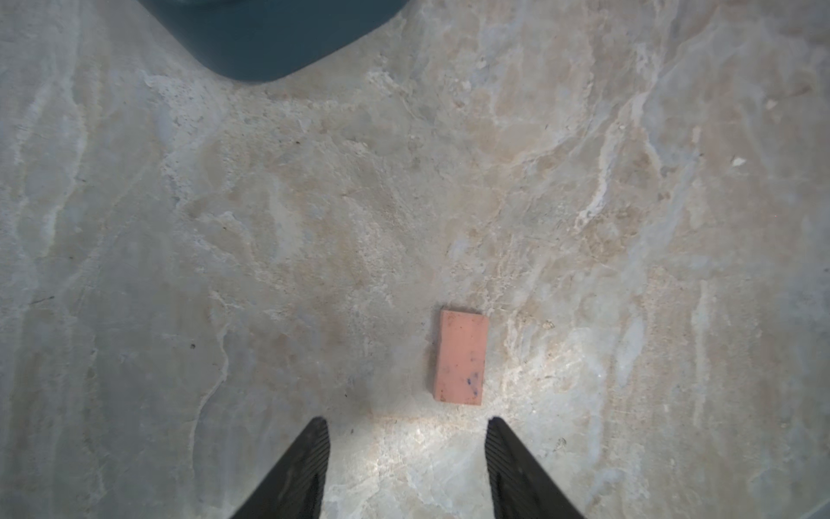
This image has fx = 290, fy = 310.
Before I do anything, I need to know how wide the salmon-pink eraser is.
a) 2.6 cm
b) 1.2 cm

a

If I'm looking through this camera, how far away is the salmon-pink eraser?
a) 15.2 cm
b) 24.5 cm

a

